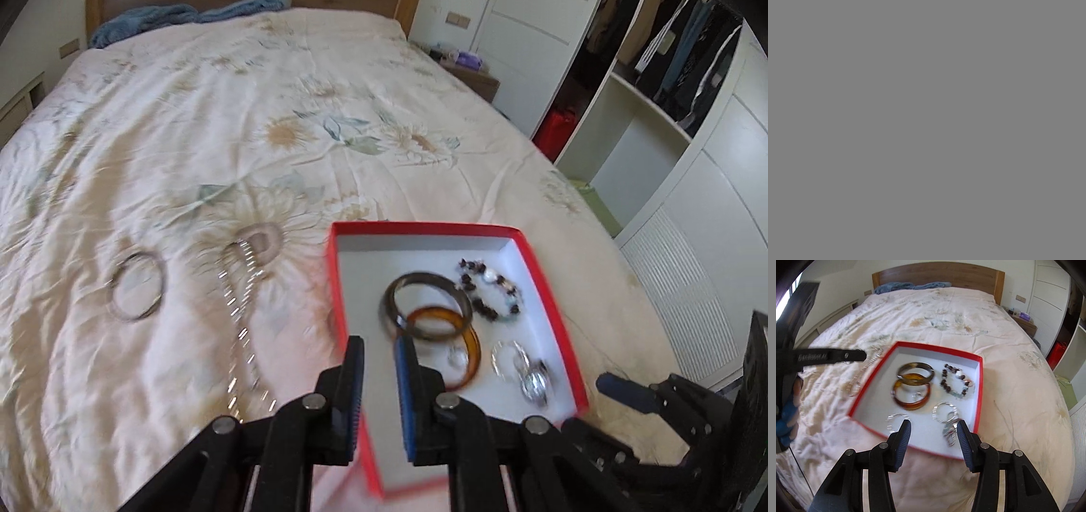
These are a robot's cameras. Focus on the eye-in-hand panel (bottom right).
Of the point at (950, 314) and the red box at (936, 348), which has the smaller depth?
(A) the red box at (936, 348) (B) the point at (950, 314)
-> A
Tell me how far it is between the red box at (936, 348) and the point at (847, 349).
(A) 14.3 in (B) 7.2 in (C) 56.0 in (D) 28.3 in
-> B
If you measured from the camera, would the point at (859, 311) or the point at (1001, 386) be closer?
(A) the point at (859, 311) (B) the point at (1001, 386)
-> B
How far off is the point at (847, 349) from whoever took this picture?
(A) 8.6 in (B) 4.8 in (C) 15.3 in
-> B
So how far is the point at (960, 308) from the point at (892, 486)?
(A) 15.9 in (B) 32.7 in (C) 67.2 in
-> B
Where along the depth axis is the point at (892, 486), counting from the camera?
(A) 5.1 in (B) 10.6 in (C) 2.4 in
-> A
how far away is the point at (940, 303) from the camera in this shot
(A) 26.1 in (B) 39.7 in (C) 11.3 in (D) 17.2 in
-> A
